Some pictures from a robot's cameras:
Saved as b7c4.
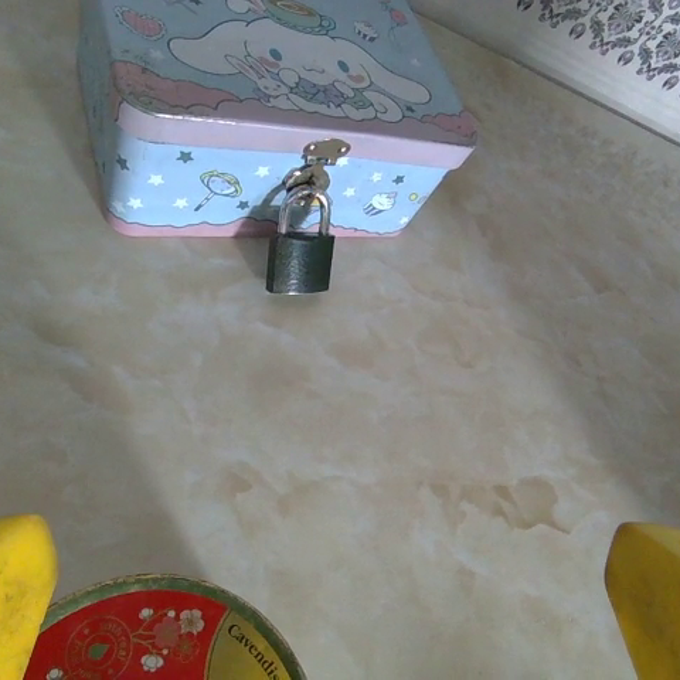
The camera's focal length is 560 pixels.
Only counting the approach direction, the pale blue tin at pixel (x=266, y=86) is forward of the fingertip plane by 18.5 cm.
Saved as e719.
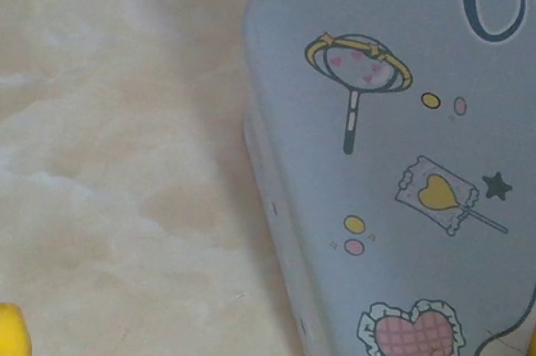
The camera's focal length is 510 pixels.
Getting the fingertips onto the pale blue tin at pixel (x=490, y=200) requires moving 4.1 cm right, 2.0 cm up and 1.6 cm forward.
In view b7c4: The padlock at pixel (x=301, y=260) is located 18.6 cm from the end effector's fingertips.
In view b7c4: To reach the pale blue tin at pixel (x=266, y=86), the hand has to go left.
